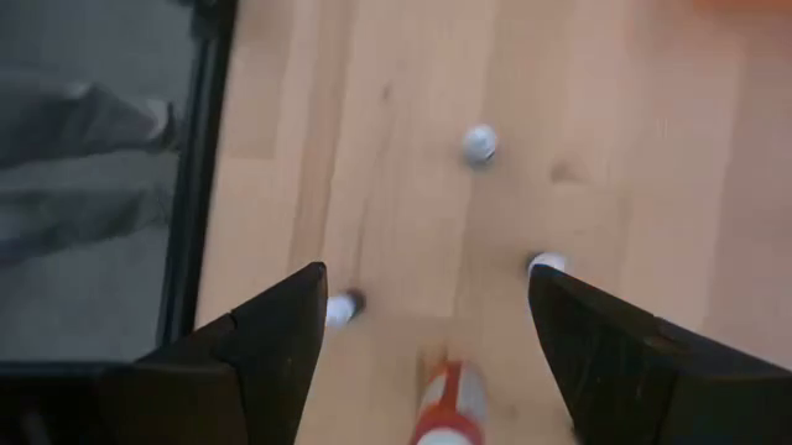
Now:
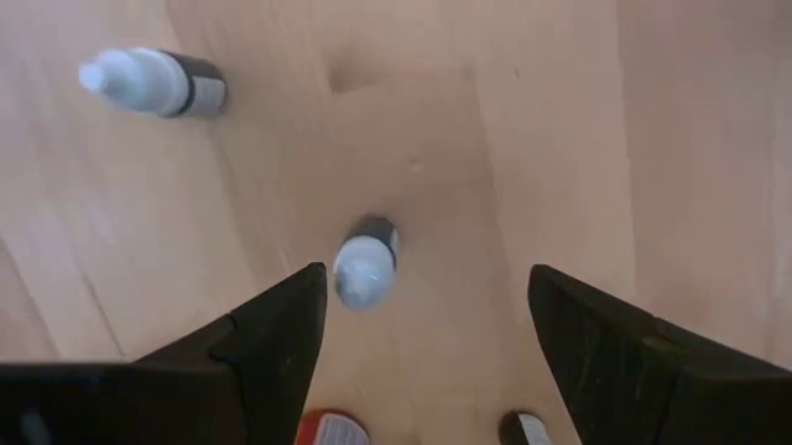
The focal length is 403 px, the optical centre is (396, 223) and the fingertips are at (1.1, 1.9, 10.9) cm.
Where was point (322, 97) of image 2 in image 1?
[544, 180]
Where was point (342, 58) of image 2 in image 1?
[563, 164]
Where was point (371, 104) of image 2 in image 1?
[570, 193]
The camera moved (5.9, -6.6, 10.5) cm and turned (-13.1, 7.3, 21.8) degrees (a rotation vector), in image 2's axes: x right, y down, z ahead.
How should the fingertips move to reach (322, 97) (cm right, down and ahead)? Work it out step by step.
In image 1: (544, 180)
Lens distortion: small
With the camera's turn undone = (544, 180) rotated by (13.1, -7.3, -21.8) degrees = (452, 43)
Shift in x = 452 − 322 = 130 px
Pixels from centre = 452 − 396 = 56 px
Depth = (focal length × move right − pixels from centre × move ahead) / shift = (403 × 5.9 − 56 × 10.5) / 130 = (2377.7 − 588) / 130 = 1789.7 / 130 = 13.8 cm
Right of the camera = (x − centre x) × depth / focal length = (322 − 396) × 13.8 / 403 = -2.5 cm
Down from the camera = (y − centre y) × depth / focal length = (97 − 223) × 13.8 / 403 = -4.3 cm
From the fingertips = (right, down, depth) − fingertips = (-2.5, -4.3, 13.8) − (1.1, 1.9, 10.9) = (-3.6, -6.2, 2.9) cm
Is that point where the fingertips would close? no
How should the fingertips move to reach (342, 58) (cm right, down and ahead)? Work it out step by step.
In image 1: (563, 164)
Lens distortion: small
With the camera's turn undone = (563, 164) rotated by (13.1, -7.3, -21.8) degrees = (465, 19)
Shift in x = 465 − 342 = 123 px
Pixels from centre = 465 − 396 = 69 px
Depth = (focal length × move right − pixels from centre × move ahead) / shift = (403 × 5.9 − 69 × 10.5) / 123 = (2377.7 − 724.5) / 123 = 1653.2 / 123 = 13.4 cm
Right of the camera = (x − centre x) × depth / focal length = (342 − 396) × 13.4 / 403 = -1.8 cm
Down from the camera = (y − centre y) × depth / focal length = (58 − 223) × 13.4 / 403 = -5.5 cm
From the fingertips = (right, down, depth) − fingertips = (-1.8, -5.5, 13.4) − (1.1, 1.9, 10.9) = (-2.9, -7.4, 2.5) cm
Is that point where the fingertips would close? no
